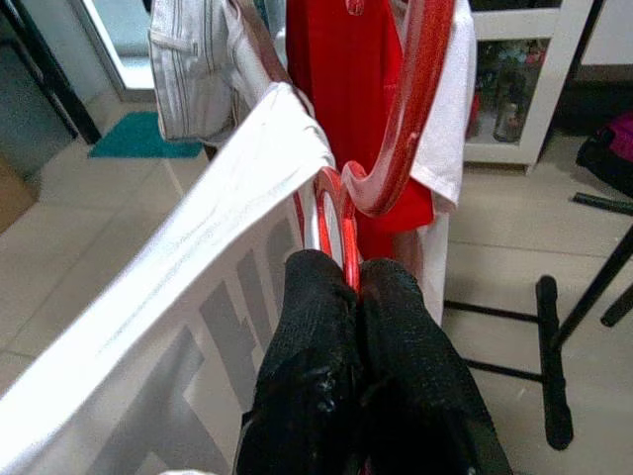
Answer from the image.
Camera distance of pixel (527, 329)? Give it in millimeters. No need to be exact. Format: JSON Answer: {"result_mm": 893}
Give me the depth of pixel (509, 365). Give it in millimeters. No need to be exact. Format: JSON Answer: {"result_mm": 848}
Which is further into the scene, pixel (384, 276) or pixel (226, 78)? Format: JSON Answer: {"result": "pixel (226, 78)"}
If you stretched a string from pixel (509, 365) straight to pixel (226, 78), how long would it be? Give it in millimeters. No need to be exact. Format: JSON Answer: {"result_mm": 797}
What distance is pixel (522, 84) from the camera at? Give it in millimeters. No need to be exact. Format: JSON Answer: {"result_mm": 1066}
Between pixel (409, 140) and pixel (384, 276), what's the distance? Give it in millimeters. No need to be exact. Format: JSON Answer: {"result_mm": 32}
